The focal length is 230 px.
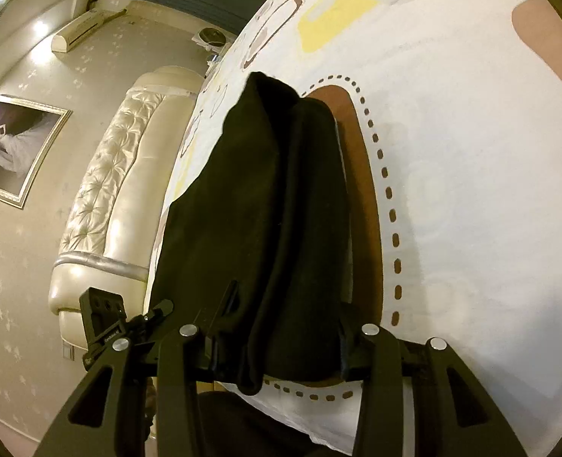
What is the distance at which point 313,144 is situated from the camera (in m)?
0.116

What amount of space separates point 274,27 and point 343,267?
0.570m

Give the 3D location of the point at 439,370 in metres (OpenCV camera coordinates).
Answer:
(0.048, 0.043, 0.048)

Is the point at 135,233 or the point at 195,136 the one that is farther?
the point at 135,233

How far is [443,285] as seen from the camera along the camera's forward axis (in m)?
0.069

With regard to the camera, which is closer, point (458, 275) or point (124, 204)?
point (458, 275)

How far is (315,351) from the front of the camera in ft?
0.257

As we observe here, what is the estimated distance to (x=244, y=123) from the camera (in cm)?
13.1

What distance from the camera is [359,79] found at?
13.2 centimetres

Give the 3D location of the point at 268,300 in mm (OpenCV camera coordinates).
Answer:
(-5, 29, 90)

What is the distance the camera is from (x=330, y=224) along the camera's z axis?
9.9cm

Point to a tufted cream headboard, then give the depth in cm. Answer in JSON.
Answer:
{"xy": [106, 195], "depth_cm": 97.0}

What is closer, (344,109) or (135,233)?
(344,109)

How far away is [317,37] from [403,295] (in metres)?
0.279

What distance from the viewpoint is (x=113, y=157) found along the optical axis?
41.44 inches

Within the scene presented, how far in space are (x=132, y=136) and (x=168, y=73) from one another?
0.682 meters

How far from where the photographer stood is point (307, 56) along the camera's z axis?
21.0 centimetres

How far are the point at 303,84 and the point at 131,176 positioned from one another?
1.202m
